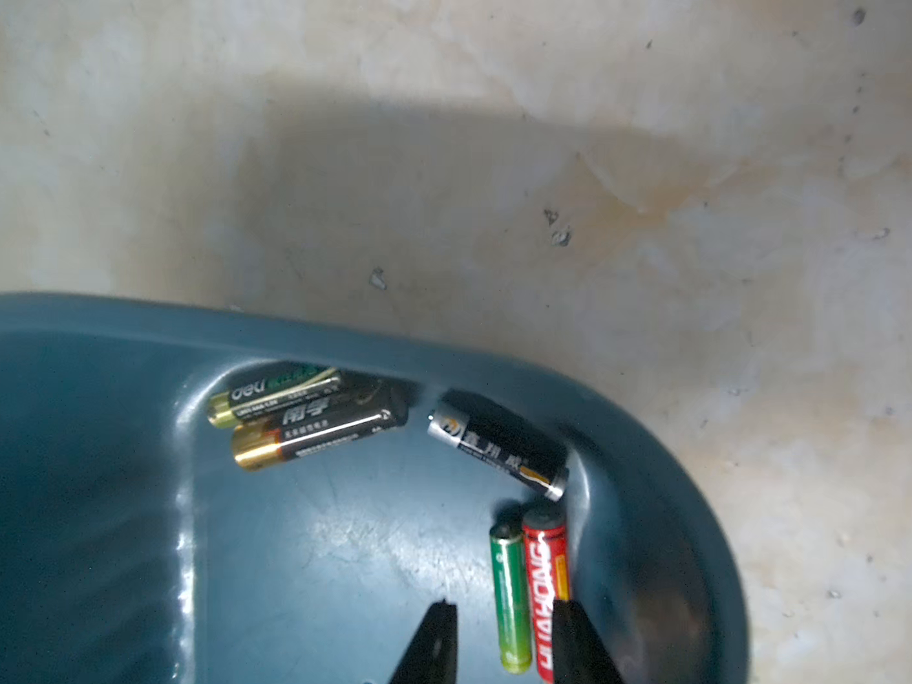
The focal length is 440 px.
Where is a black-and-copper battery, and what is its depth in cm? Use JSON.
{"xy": [362, 410], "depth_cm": 12.1}
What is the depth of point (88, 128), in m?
0.125
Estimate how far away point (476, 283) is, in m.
0.126
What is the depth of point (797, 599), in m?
0.137
